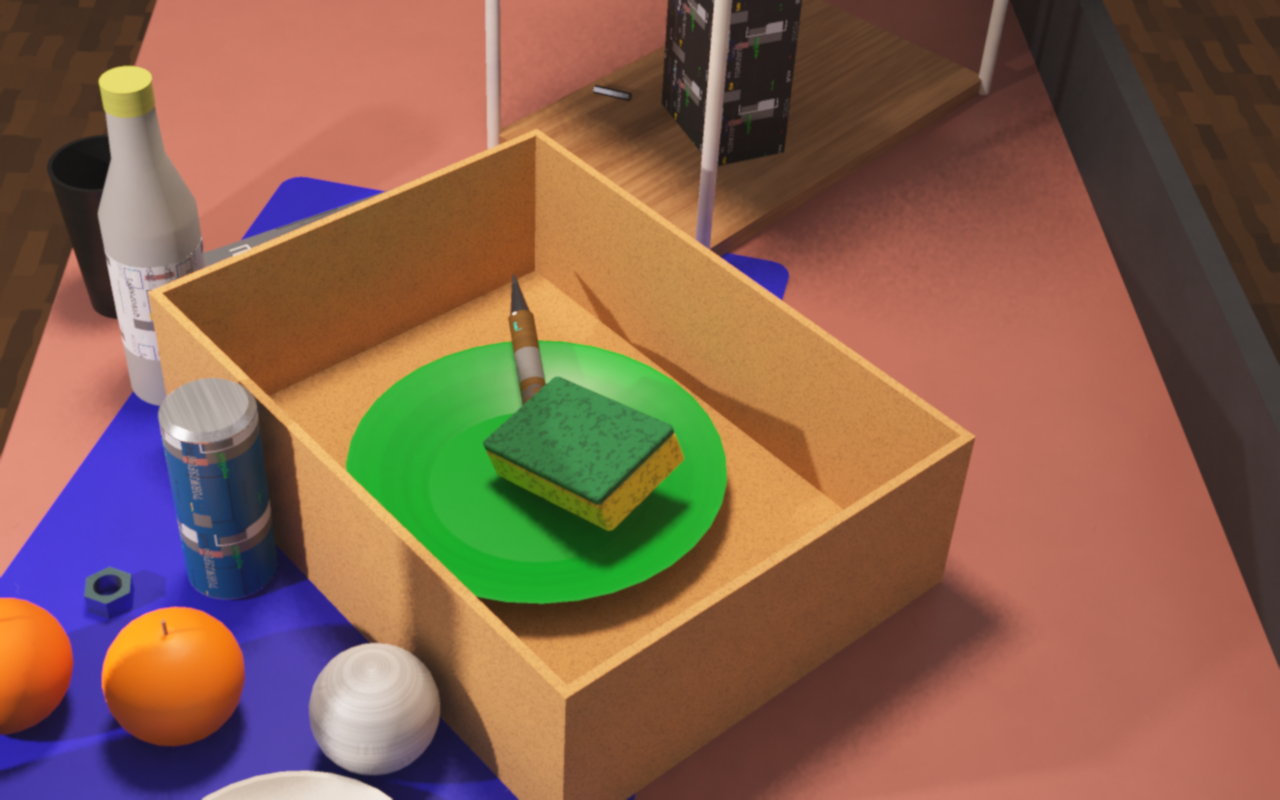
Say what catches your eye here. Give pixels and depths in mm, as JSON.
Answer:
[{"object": "bottle", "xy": [143, 221], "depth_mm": 1063}, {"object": "nut", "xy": [105, 584], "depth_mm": 1030}]

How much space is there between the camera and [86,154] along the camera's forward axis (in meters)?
1.193

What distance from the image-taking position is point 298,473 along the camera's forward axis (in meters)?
0.988

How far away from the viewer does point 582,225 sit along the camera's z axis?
1206mm

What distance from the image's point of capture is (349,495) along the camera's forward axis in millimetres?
942

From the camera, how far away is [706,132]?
1.214 metres

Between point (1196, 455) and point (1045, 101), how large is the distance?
44.8 centimetres

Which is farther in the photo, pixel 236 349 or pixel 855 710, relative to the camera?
pixel 236 349

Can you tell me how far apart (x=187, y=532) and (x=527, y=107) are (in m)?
0.582

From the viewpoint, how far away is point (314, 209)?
52.42 inches

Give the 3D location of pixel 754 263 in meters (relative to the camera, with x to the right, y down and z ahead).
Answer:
(0.086, -0.102, 1.305)

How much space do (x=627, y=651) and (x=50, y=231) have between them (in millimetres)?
1953

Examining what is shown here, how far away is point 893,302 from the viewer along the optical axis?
128.0 centimetres

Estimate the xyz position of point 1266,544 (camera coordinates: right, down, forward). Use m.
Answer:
(0.377, 0.087, 1.051)

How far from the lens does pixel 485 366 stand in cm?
117.1

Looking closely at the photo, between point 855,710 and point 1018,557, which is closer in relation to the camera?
point 855,710

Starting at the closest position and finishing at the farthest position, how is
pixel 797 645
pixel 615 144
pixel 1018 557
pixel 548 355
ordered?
pixel 797 645
pixel 1018 557
pixel 548 355
pixel 615 144

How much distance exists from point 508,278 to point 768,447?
9.74 inches
